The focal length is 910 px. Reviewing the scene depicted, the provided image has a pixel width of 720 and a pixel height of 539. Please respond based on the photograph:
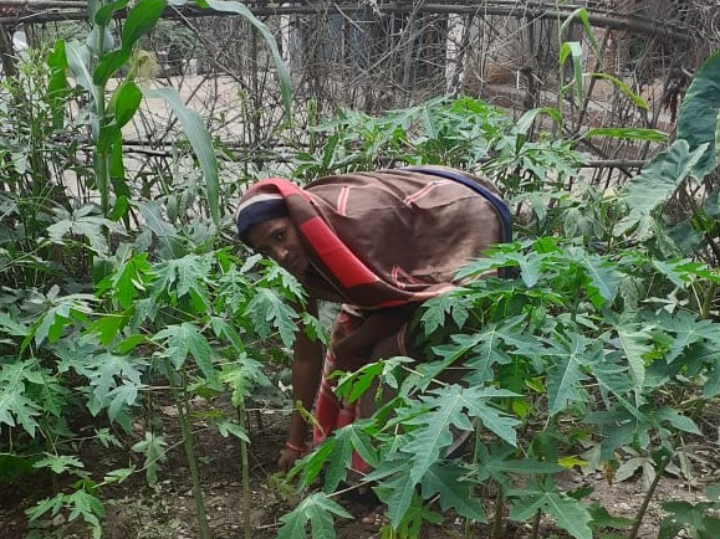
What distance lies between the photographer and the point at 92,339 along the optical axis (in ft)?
7.76

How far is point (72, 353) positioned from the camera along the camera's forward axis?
250cm

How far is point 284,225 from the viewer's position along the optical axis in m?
2.52

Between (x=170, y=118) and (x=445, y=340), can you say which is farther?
(x=170, y=118)

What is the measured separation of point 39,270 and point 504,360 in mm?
2027

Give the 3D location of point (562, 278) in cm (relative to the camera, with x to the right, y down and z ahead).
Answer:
(42, 2, 190)

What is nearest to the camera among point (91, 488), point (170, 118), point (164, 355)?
point (164, 355)

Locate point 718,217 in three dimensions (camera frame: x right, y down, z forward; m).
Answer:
(1.65, -0.24, 4.24)

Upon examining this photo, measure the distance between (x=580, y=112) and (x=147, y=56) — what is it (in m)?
2.07

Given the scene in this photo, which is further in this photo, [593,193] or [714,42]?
[714,42]

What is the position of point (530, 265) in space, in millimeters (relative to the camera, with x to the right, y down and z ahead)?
(338, -9, 1821)

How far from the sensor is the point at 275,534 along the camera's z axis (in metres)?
2.75

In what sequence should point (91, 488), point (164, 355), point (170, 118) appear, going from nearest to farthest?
1. point (164, 355)
2. point (91, 488)
3. point (170, 118)

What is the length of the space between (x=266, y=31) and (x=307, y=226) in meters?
0.60

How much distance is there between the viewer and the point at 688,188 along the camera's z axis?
4.62 m

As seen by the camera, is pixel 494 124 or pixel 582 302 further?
pixel 494 124

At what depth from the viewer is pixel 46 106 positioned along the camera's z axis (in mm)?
3402

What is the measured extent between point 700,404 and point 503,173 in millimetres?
1227

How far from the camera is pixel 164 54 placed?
15.0ft

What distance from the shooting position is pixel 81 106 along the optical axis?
12.2 feet

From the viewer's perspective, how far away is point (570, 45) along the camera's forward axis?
3.41 m

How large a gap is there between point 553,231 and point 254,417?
4.33 ft

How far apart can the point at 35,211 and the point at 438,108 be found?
1.52m
